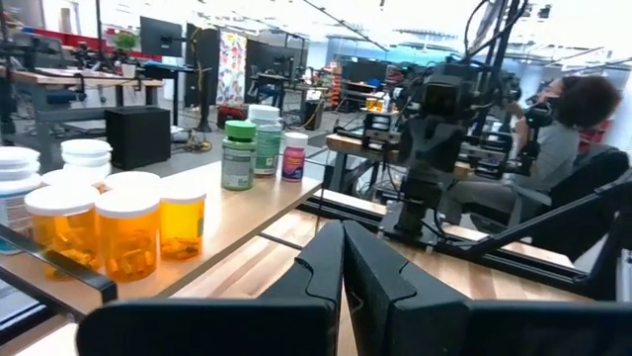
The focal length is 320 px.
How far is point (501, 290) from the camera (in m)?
0.588
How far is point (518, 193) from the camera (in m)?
1.734
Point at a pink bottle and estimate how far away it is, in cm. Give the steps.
Position in the image: (292, 169)
Endpoints: (292, 181), (296, 132)
Apparent span = √((296 - 292)² + (181 - 132)²) = 49 px
Real span ≈ 8.3 cm
Distance from the camera = focal length × real span / apparent span = 320 × 8.3 / 49 = 54.2 cm
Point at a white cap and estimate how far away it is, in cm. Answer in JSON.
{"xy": [55, 201], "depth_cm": 23.3}
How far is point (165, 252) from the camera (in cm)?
29.8
